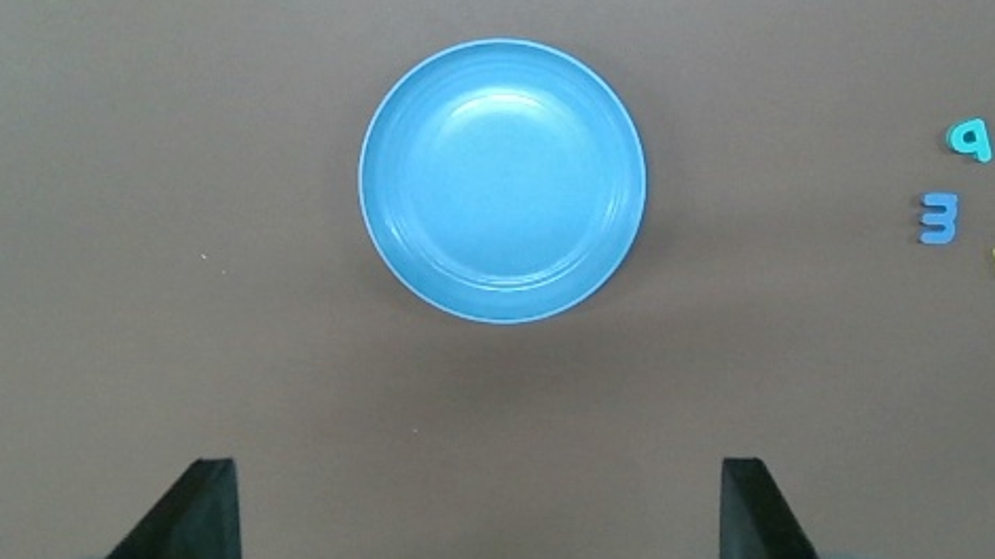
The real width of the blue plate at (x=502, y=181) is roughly 19.7 centimetres.
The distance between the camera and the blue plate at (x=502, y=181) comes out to 57.6 centimetres.
